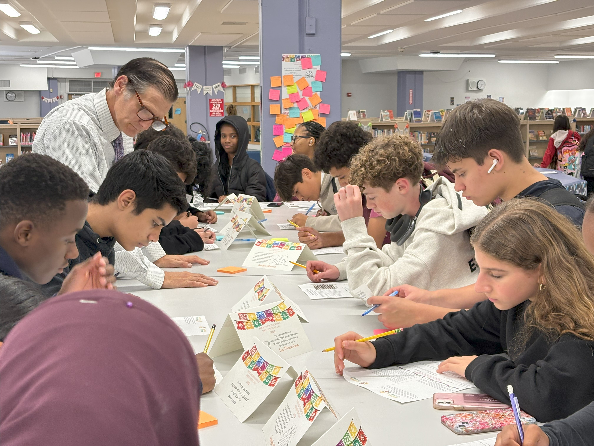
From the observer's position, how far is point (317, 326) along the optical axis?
1792 mm

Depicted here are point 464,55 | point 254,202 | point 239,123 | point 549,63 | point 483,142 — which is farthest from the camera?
point 549,63

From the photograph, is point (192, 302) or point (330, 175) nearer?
point (192, 302)

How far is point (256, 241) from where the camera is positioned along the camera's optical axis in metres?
3.19

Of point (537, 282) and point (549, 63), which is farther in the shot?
point (549, 63)

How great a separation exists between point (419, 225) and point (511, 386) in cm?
86

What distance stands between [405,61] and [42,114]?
12.8 m

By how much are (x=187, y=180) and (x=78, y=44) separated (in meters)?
10.1

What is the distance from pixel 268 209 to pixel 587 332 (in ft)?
11.6

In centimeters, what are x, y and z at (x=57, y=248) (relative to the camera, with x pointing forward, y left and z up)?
(93, 41, -4)

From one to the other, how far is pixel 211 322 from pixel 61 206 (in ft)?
3.14

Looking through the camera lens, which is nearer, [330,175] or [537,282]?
[537,282]

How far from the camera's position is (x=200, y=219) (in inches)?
154

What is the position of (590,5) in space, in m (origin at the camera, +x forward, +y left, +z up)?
(8.09, -4.35, 3.22)

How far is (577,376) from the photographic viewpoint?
1.09 metres

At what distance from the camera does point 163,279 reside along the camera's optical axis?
228 centimetres

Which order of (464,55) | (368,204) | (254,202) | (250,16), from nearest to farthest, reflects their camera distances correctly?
1. (368,204)
2. (254,202)
3. (250,16)
4. (464,55)

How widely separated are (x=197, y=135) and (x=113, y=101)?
7.48m

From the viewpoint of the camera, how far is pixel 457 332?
1488 mm

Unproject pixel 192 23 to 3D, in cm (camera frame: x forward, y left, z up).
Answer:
(885, 169, 323)

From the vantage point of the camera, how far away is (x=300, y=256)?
268cm

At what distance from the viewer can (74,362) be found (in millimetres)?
355

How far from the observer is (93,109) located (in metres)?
2.49
